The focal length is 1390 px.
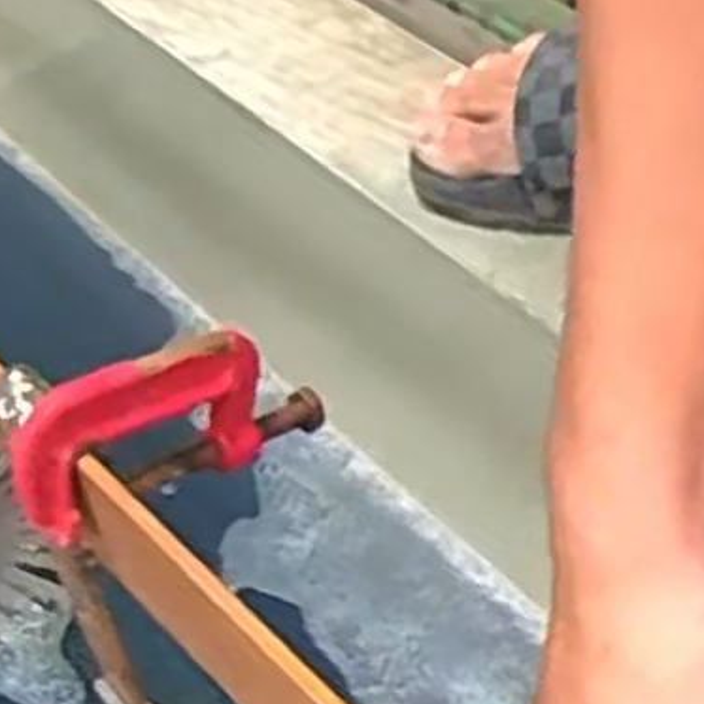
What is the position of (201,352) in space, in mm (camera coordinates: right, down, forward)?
(-49, 0, 456)

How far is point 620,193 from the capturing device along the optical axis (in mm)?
302

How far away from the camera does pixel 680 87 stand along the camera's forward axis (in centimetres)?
29.0

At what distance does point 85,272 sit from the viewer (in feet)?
3.719

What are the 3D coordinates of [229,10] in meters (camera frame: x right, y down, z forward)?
(-0.071, -0.197, 0.824)

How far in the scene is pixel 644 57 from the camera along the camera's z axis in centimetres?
29.1

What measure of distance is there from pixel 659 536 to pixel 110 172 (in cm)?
64.3

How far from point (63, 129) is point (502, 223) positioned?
0.386m

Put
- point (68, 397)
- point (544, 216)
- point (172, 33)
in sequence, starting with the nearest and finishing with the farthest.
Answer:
point (68, 397) < point (544, 216) < point (172, 33)

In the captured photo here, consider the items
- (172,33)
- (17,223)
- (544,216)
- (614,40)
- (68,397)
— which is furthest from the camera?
(17,223)

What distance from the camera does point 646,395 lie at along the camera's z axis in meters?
0.309

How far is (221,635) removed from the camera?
424 millimetres

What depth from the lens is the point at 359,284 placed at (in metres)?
0.881

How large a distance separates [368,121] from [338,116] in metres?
0.018

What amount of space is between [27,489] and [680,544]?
0.213m

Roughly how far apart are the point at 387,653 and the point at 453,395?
0.191 metres

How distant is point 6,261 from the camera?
1102mm

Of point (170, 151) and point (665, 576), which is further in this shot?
point (170, 151)

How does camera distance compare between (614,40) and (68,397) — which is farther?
(68,397)

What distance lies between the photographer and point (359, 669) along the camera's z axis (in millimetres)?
763

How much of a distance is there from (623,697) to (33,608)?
54.4 cm

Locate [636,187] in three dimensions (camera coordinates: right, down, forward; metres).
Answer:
(0.060, -0.034, 0.299)

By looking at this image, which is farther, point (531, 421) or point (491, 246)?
point (531, 421)
